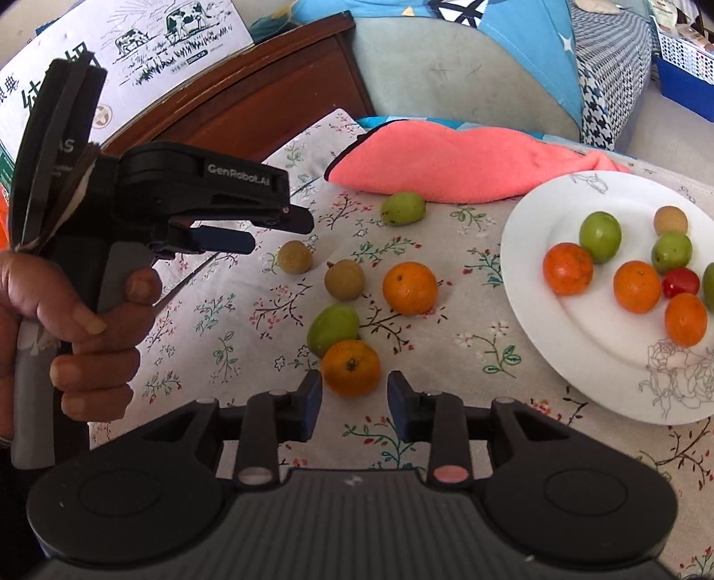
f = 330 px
By my estimate, the orange at [351, 367] is 17.0 centimetres from the camera.
The distance separating the white plate at [575, 352] and the orange at [351, 367] is roughly 11.8 centimetres.
Pixel [439, 280] is at a depth of 21.5 centimetres.
